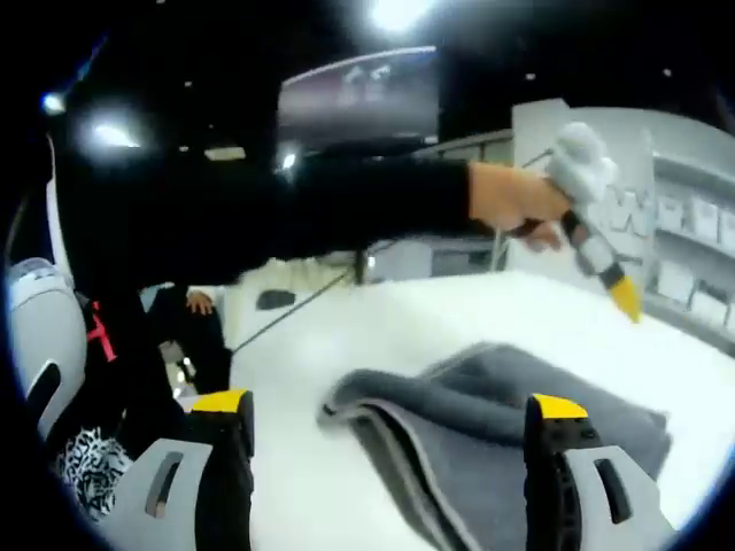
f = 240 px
how far away is the point at (418, 463) from the camera in this shot
Tell me briefly.
Answer: Measured from the camera, the point at (418, 463) is 0.153 metres away.
What's the distance to the point at (388, 394) from the camera position? Tell me briefly.
Answer: From the lens, the point at (388, 394) is about 0.230 metres away.
Guess how far the point at (324, 380) is from the lens. Tell me briefly.
Answer: From the lens, the point at (324, 380) is about 0.294 metres away.
